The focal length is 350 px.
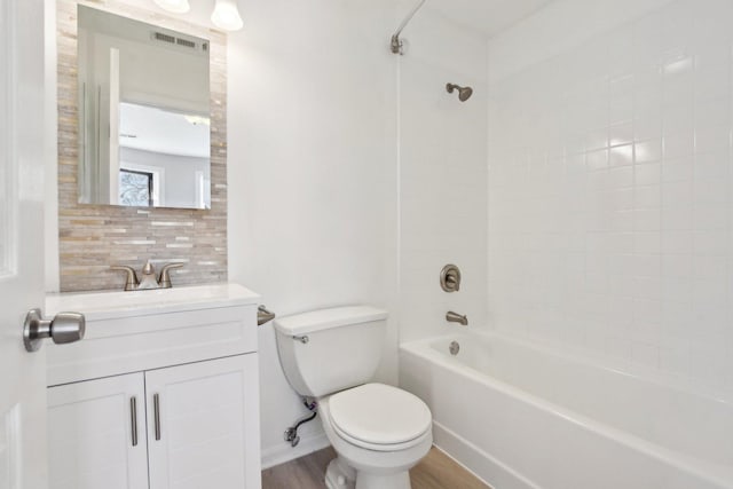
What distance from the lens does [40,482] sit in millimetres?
532

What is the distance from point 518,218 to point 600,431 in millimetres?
1311

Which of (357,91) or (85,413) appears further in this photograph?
(357,91)

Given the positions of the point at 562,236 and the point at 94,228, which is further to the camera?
the point at 562,236

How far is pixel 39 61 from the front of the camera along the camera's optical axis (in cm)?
54

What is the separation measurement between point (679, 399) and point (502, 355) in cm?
83

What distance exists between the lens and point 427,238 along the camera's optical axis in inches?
83.7

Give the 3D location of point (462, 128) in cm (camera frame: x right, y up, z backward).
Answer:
(61, 74, -227)

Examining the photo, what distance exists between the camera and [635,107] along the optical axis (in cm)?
169

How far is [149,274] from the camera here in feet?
4.36

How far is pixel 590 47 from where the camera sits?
186cm

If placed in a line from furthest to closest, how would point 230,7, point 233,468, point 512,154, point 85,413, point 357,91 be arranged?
point 512,154, point 357,91, point 230,7, point 233,468, point 85,413

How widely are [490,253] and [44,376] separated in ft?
7.50

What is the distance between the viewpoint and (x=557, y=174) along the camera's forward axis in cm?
202

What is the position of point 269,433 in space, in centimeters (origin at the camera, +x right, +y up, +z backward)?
(-45, -88, -165)

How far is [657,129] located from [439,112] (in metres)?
1.08

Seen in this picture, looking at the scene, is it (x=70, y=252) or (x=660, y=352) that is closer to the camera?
(x=70, y=252)

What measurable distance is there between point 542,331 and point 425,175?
1.15 m

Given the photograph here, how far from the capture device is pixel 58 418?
907 millimetres

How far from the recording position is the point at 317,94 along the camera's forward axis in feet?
5.80

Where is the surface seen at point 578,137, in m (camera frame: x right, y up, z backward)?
(1.15, 0.58, -1.91)

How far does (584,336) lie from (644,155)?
0.95 metres

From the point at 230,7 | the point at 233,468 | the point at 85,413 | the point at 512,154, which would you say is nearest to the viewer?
the point at 85,413
